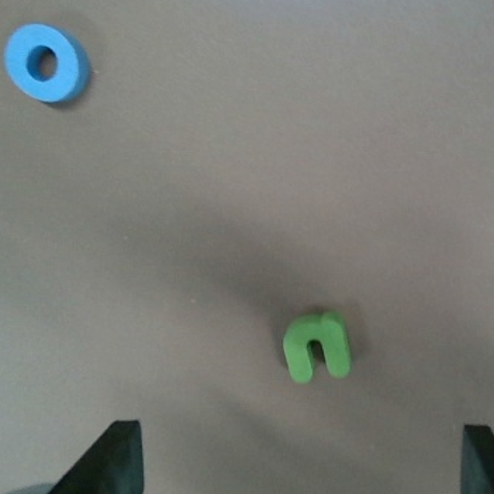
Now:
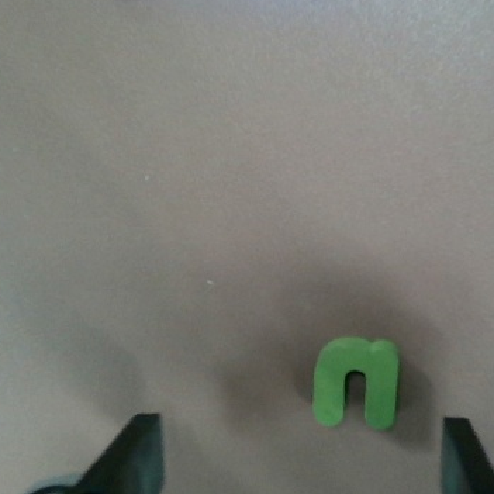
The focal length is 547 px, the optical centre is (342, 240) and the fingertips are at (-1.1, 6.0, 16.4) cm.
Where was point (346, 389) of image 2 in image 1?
[310, 353]
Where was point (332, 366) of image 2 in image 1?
[295, 340]
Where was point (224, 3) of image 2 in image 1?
[146, 97]
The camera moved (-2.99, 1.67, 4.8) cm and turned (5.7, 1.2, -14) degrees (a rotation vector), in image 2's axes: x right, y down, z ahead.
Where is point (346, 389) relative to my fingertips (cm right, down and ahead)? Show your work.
In image 1: (310, 353)
Lens distortion: small
Without the rotation = (310, 353) rotated by (-5.7, -1.2, 14) degrees = (264, 398)
Parallax in x = 264 - 346 = -82 px
Pixels from centre = 264 - 342 = -78 px
Depth = (focal length * move right - pixels from centre * move ahead) / parallax = (547 * (-2.99) - (-78) * 4.8) / (-82) = (-1635.53 - (-374.4)) / (-82) = -1261.13 / (-82) = 15.4 cm
Right of the camera = (x - centre x) * depth / focal length = (346 - 342) * 15.4 / 547 = 0.1 cm
Down from the camera = (y - centre y) * depth / focal length = (389 - 240) * 15.4 / 547 = 4.2 cm
Offset = (right, down, depth) - fingertips = (0.1, 4.2, 15.4) - (-1.1, 6.0, 16.4) = (1.2, -1.8, -1.0) cm
Between the fingers? no
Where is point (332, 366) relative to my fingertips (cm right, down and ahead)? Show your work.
In image 1: (295, 340)
Lens distortion: small
Without the rotation = (295, 340) rotated by (-5.7, -1.2, 14) degrees = (252, 381)
Parallax in x = 252 - 332 = -80 px
Pixels from centre = 252 - 342 = -90 px
Depth = (focal length * move right - pixels from centre * move ahead) / parallax = (547 * (-2.99) - (-90) * 4.8) / (-80) = (-1635.53 - (-432)) / (-80) = -1203.53 / (-80) = 15.0 cm
Right of the camera = (x - centre x) * depth / focal length = (332 - 342) * 15.0 / 547 = -0.3 cm
Down from the camera = (y - centre y) * depth / focal length = (366 - 240) * 15.0 / 547 = 3.5 cm
Offset = (right, down, depth) - fingertips = (-0.3, 3.5, 15.0) - (-1.1, 6.0, 16.4) = (0.8, -2.5, -1.4) cm
Between the fingers? no
